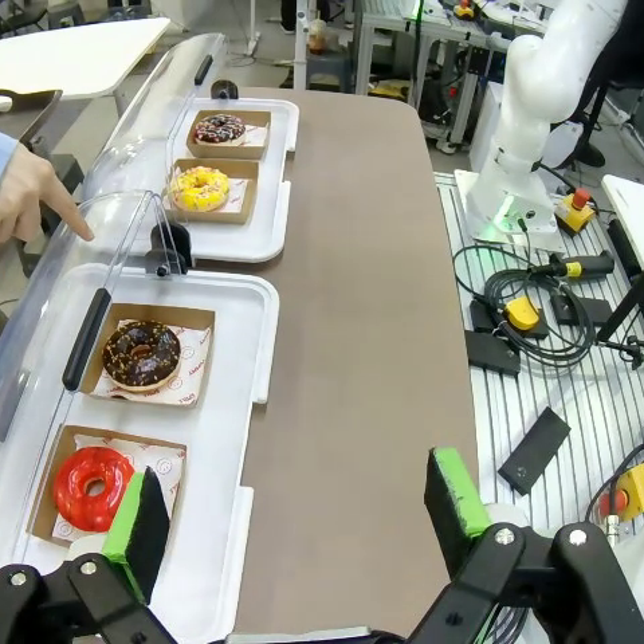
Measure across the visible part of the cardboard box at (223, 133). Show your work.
Real size ≈ 14.7 cm
Endpoints: (188, 132), (269, 136)
Size in pixels = sqrt((269 - 188)^2 + (136 - 132)^2) = 81 px
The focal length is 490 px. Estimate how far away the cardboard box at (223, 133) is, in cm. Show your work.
Distance = focal length * real size / size in pixels = 490 * 14.7 / 81 = 88.9 cm
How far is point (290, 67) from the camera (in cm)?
303.0
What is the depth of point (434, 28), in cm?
179.5
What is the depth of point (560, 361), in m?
0.715
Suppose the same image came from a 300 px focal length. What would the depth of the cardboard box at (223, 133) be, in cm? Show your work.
Distance = focal length * real size / size in pixels = 300 * 14.7 / 81 = 54.4 cm
